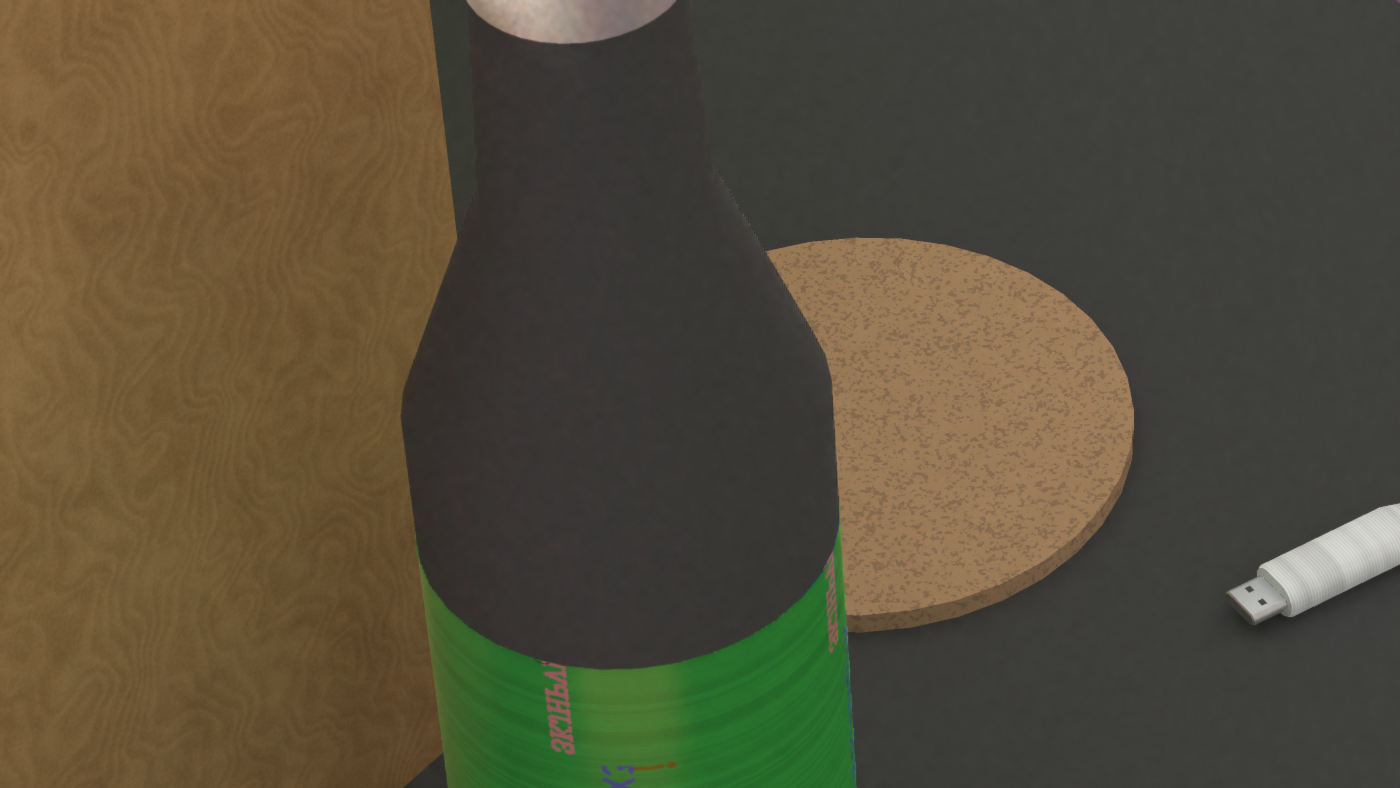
does the camera sit more than 2 metres from the spot at (472, 726)
Yes or no? -> No
Report the point-to-point distance between the plug at (1321, 567) and the spot at (824, 707). Round it. -> 0.16 metres
If I'm looking through this camera, how far away is the plug at (1321, 567)? Round it. -> 0.95 metres
For this image, determine the depth of the spot at (824, 707). Round it. -> 0.82 metres
which one is more distant the spot at (814, 522) or the spot at (1016, 391) -> The spot at (1016, 391)
For this image, determine the depth of the spot at (1207, 275). Round it. -> 1.01 metres
Give the depth of the spot at (1241, 207) relative to the camera. Round it. -> 1.02 metres
